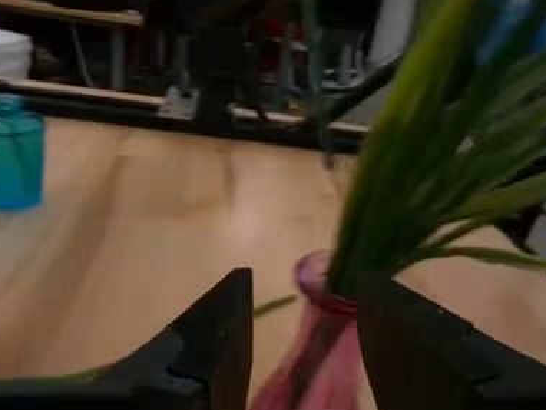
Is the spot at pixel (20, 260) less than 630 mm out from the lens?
Yes
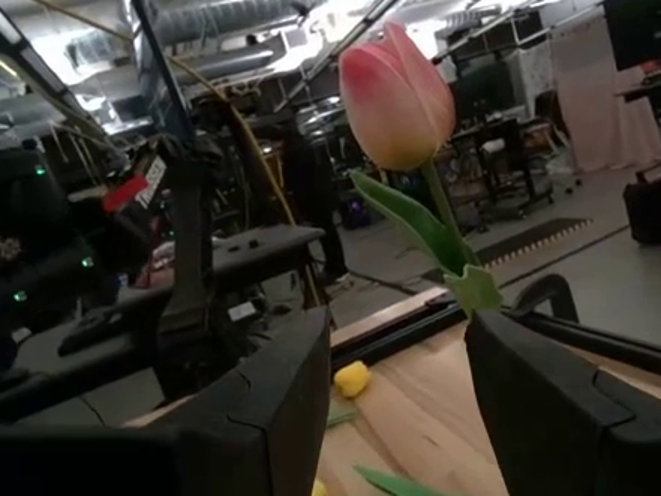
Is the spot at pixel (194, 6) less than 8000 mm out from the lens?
Yes
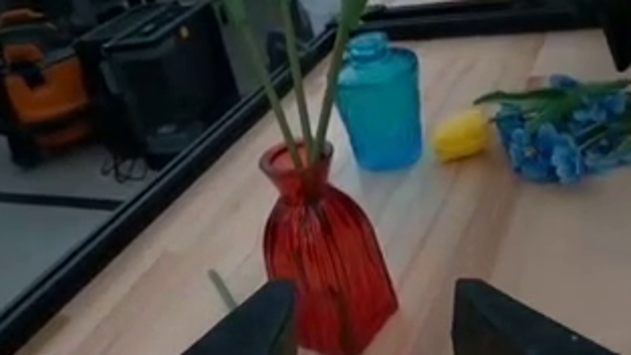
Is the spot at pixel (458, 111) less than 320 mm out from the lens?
No
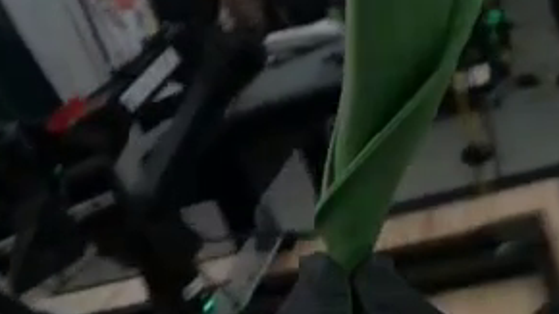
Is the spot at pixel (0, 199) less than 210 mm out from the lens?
No
